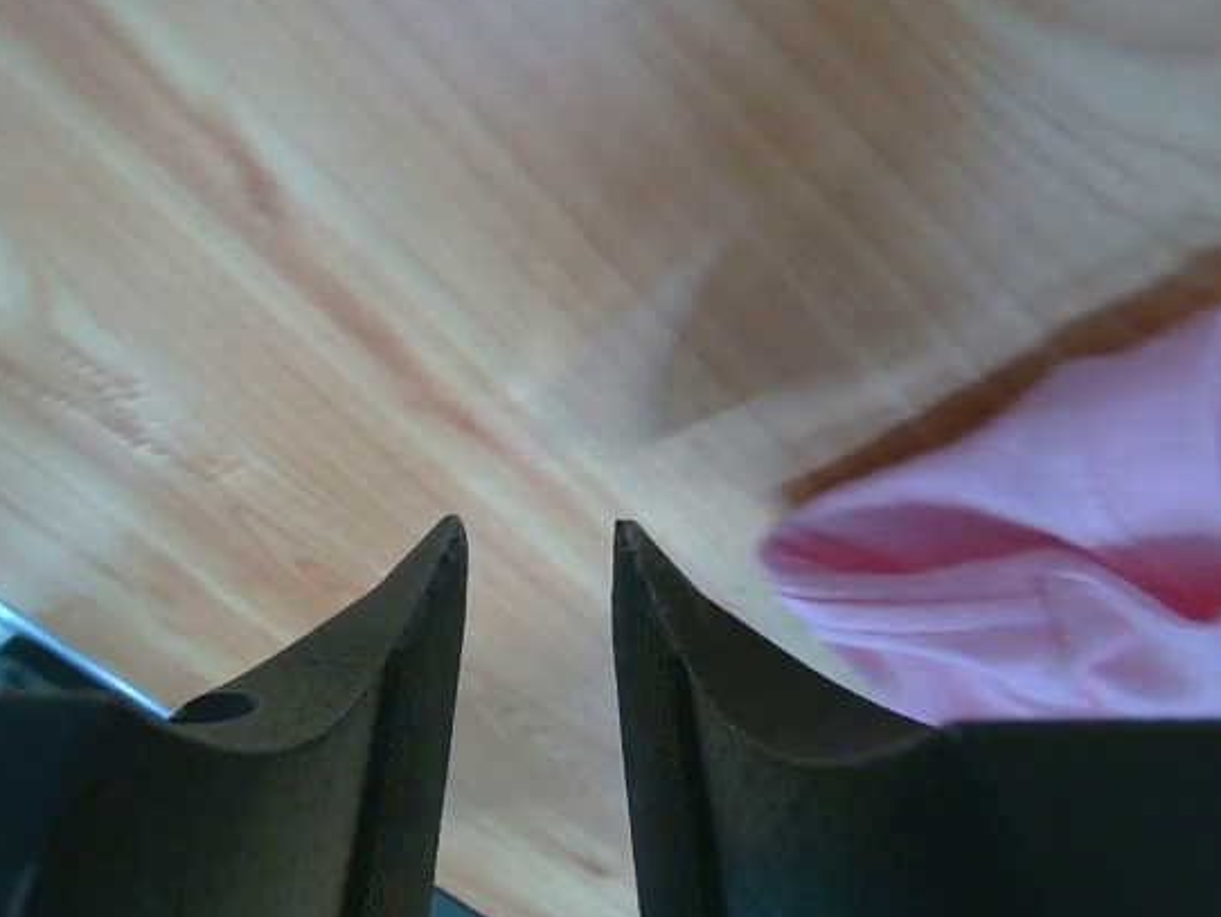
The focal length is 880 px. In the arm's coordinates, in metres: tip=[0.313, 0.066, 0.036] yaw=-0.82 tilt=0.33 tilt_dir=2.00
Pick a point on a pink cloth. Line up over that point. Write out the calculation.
Pink cloth: at (1048, 566)
Spot straight below the gripper: (580, 447)
Gap right in the image: about 0.080 m
Gap up in the image: about 0.006 m, after correcting for the viewing angle (in raw pixels, the point is below the landing spot)
Image right, in the arm's axes = (cos(yaw), sin(yaw)) = (cos(-0.82), sin(-0.82)) = (0.682, -0.731)
Image up, in the arm's axes = (-sin(yaw), cos(yaw)) = (0.731, 0.682)
Move = gap right * image right + gap up * image up = 0.080 * (0.682, -0.731) + 0.006 * (0.731, 0.682) = (0.059, -0.054) m
New position = tip + move = (0.313, 0.066) + (0.059, -0.054) = (0.372, 0.012) m
Length of the move = sqrt(0.059^2 + (-0.054)^2) = 0.080 m
Lined up before moving (within 0.02 m)? 0.080 >= 0.02, so no
